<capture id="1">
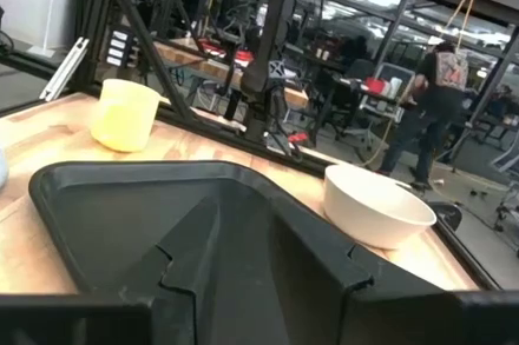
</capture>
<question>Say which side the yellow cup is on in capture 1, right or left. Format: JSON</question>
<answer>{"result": "left"}</answer>
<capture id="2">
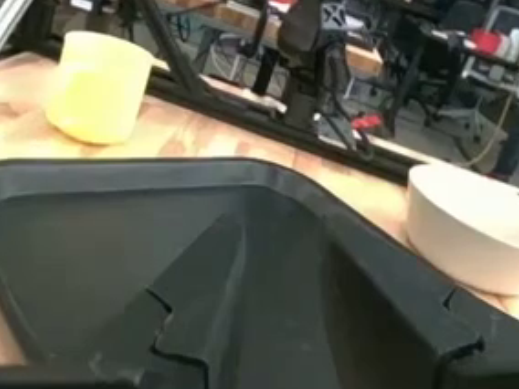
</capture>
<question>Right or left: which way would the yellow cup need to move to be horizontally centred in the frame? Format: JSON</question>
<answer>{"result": "right"}</answer>
